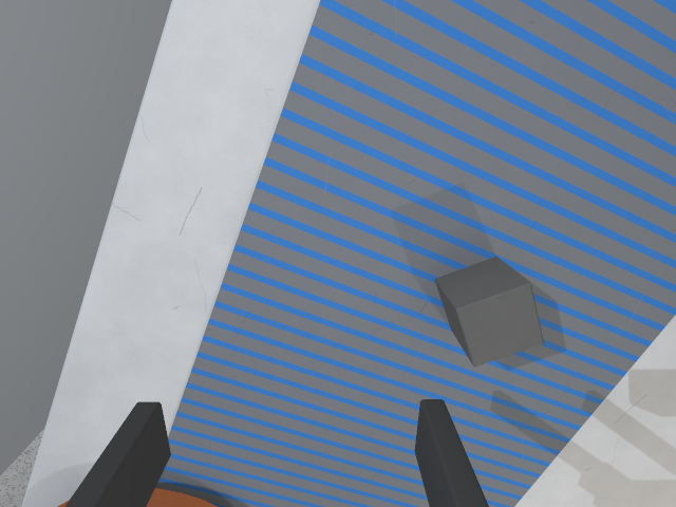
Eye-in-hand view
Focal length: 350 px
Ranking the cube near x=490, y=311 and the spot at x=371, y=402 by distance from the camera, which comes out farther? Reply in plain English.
The spot at x=371, y=402.
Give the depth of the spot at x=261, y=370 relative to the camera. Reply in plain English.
Somewhere near 27.6 centimetres.
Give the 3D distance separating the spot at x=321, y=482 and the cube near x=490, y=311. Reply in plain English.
23.0 centimetres or so.
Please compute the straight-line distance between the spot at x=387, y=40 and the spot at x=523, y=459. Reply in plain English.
roughly 35.9 centimetres
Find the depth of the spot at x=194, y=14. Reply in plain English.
The depth is 19.5 centimetres.
